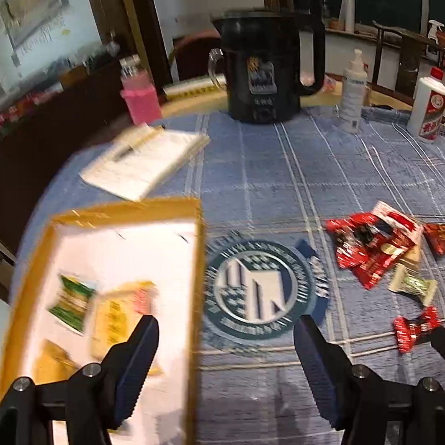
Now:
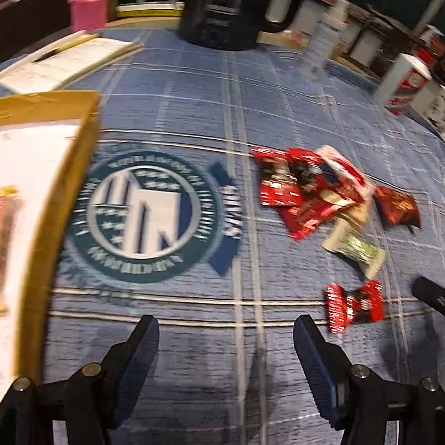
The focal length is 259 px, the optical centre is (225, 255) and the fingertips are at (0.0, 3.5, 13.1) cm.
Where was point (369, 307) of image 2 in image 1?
[428, 328]
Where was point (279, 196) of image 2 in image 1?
[351, 259]
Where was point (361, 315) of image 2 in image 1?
[422, 335]
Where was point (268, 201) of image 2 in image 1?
[343, 263]
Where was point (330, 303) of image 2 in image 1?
[398, 332]
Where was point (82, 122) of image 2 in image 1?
[194, 224]
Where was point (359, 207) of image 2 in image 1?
[412, 249]
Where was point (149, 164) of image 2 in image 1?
[251, 251]
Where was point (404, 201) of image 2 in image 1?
out of view
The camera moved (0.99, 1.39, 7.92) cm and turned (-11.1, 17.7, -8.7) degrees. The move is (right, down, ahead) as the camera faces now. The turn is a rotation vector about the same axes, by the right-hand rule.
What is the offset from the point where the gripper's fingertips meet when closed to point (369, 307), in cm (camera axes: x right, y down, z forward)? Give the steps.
Same point in image 1: (428, 328)
Lens distortion: too large to triangulate
Estimated depth ≈ 19.0 cm
Right of the camera ≈ 12.2 cm
Down from the camera ≈ 4.3 cm
From the fingertips = (right, down, depth) − fingertips = (12.2, 4.3, 19.0) − (0.0, 3.5, 13.1) = (12.2, 0.8, 5.9) cm
If I closed now, would that point be between the fingertips? no
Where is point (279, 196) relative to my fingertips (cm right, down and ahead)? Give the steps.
Same point in image 1: (351, 259)
Lens distortion: too large to triangulate
Estimated depth ≈ 21.0 cm
Right of the camera ≈ 4.5 cm
Down from the camera ≈ -4.9 cm
From the fingertips = (right, down, depth) − fingertips = (4.5, -4.9, 21.0) − (0.0, 3.5, 13.1) = (4.5, -8.4, 7.9) cm
If I closed now, would that point be between the fingertips? no
